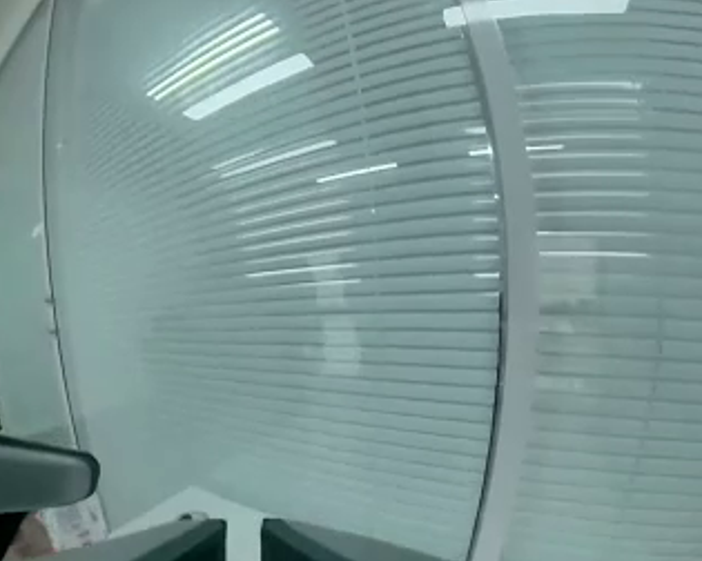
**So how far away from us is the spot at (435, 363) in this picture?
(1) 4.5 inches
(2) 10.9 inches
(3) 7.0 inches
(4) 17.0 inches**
4

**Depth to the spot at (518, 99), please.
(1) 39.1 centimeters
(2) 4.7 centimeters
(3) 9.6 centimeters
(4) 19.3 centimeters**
1

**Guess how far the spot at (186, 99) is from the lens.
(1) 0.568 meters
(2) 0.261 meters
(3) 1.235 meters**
1

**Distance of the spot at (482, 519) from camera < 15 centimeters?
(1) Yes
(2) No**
2

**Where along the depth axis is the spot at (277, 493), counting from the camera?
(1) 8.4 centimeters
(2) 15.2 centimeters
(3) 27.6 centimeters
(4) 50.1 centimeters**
4

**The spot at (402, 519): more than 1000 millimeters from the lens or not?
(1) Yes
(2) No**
2

